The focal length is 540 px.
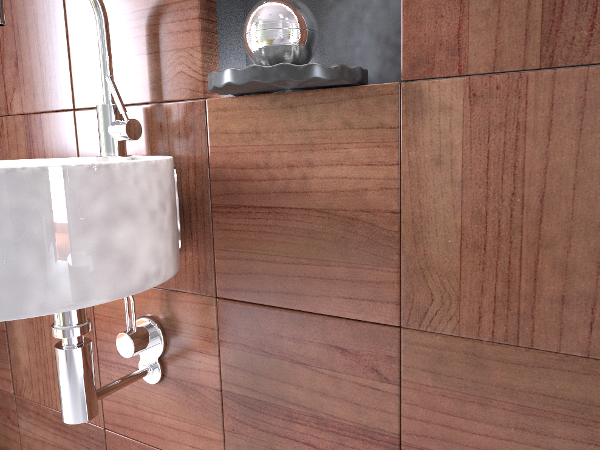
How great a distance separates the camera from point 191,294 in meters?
0.91

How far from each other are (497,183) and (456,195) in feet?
0.16

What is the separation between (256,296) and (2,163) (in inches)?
19.3

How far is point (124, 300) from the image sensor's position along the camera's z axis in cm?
100

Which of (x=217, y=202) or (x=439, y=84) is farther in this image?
(x=217, y=202)

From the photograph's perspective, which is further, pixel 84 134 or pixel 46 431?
pixel 46 431

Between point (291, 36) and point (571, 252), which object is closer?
point (571, 252)

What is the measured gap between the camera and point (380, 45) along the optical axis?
2.60ft

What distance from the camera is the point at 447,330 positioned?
2.24 ft

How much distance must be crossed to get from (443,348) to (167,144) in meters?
0.53

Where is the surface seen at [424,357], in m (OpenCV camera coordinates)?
(0.16, 0.17, 0.71)

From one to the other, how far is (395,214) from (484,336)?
185 mm

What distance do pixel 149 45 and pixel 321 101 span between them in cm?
33

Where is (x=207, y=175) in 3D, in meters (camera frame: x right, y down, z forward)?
(-0.15, -0.08, 0.85)

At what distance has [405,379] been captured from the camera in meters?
0.72

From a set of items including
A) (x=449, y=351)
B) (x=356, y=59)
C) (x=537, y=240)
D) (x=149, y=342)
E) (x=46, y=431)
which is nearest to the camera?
(x=537, y=240)

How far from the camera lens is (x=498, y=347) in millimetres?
653

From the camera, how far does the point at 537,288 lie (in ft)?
2.03

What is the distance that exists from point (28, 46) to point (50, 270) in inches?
25.1

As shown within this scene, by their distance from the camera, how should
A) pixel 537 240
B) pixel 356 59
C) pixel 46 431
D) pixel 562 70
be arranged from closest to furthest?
pixel 562 70
pixel 537 240
pixel 356 59
pixel 46 431

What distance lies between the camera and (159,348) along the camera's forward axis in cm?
95

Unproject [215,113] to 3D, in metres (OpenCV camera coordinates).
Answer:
(-0.13, -0.17, 0.82)

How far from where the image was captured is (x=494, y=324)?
0.65 m
